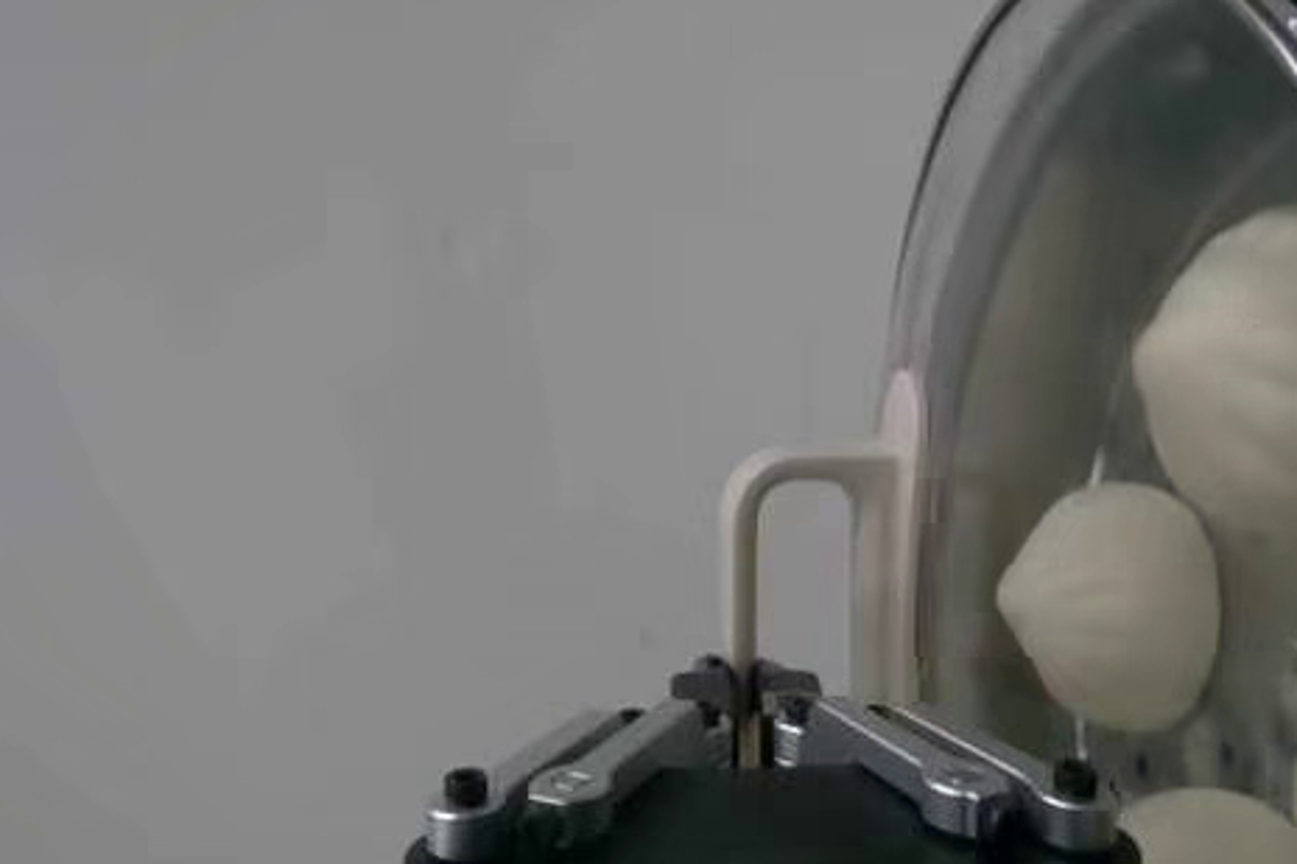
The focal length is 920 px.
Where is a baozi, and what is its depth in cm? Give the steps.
Pixel: (1111, 582)
Endpoints: (1108, 485), (1108, 725)
Apparent size = 725 - 485 = 240 px
Real size ≈ 7.3 cm
Distance from the camera = focal length · real size / apparent size = 920 · 7.3 / 240 = 28.0 cm
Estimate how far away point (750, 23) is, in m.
0.539
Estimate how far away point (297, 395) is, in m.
0.549
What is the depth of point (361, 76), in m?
0.537
